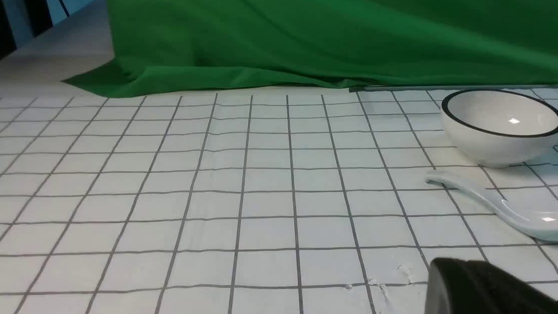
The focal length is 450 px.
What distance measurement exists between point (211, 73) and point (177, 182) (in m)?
0.243

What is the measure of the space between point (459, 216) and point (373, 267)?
103 mm

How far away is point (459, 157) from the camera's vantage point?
471 mm

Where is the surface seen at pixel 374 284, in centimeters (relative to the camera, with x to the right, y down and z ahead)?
(6.8, 9.1, 31.9)

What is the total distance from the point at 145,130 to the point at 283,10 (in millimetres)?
238

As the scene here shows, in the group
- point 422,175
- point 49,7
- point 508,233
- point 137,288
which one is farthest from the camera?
point 49,7

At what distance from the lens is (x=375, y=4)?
60.4 cm

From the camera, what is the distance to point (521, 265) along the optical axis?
1.094 ft

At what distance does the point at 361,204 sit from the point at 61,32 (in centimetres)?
78.7

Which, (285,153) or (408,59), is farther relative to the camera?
(408,59)

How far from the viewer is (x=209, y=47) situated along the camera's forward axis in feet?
2.091

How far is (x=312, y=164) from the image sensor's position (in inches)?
18.32

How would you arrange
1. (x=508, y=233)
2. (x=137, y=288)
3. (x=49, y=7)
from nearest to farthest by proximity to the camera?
(x=137, y=288) < (x=508, y=233) < (x=49, y=7)

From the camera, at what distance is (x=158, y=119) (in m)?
0.568

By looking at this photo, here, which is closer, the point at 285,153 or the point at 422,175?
the point at 422,175

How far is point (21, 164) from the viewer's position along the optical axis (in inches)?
18.83

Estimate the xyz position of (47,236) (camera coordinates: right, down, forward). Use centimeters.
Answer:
(-18.9, 6.5, 37.6)

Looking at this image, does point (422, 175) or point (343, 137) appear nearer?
point (422, 175)

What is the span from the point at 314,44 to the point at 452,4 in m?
0.190

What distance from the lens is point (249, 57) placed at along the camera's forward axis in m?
0.640

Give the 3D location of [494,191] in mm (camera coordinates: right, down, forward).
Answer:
(200, 32, 416)

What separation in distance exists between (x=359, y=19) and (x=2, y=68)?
0.567 metres

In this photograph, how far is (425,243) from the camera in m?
0.357
